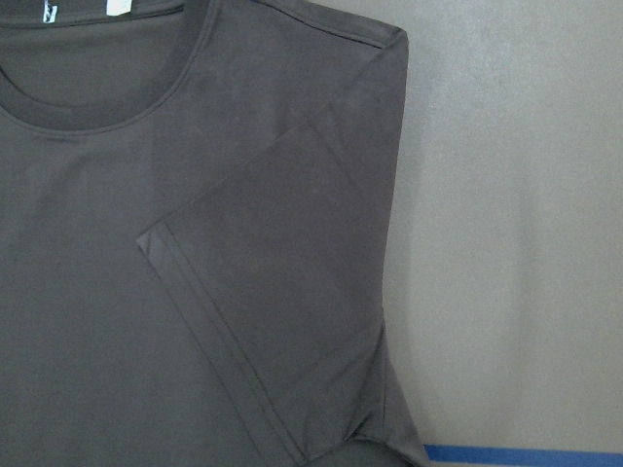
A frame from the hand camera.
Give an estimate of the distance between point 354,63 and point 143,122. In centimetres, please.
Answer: Approx. 14.6 centimetres
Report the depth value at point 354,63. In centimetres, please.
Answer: Approx. 28.2 centimetres
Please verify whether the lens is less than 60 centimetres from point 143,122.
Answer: Yes
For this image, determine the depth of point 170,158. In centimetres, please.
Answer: Approx. 30.0 centimetres
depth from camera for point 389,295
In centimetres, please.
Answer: Approx. 27.3 centimetres
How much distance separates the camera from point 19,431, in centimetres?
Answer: Approx. 30.5 centimetres
